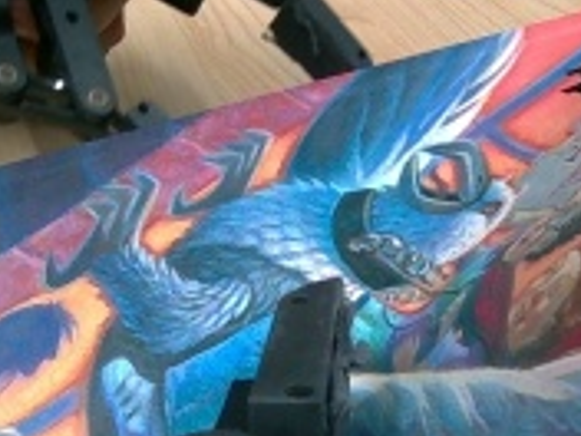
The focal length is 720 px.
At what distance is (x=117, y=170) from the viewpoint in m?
0.17

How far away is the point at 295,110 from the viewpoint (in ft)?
0.56

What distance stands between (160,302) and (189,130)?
6.4cm

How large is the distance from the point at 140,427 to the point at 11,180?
92 millimetres

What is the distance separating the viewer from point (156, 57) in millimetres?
342

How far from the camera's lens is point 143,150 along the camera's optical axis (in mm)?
171

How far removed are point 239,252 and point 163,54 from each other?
0.23m

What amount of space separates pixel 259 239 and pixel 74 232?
1.50 inches

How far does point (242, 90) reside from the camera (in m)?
0.32

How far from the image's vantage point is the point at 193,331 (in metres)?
0.11

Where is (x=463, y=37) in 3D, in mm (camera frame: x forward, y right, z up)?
(337, 82, 84)

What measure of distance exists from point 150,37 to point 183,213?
22.9cm

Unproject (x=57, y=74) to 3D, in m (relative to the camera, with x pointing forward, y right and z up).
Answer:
(0.193, -0.058, 0.036)

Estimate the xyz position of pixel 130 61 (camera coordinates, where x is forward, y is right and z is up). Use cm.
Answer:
(34.2, -7.1, 7.0)

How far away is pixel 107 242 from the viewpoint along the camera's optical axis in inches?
5.47

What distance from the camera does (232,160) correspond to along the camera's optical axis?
162 millimetres

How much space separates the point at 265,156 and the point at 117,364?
0.218ft

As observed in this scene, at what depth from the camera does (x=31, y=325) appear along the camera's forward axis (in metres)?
0.12
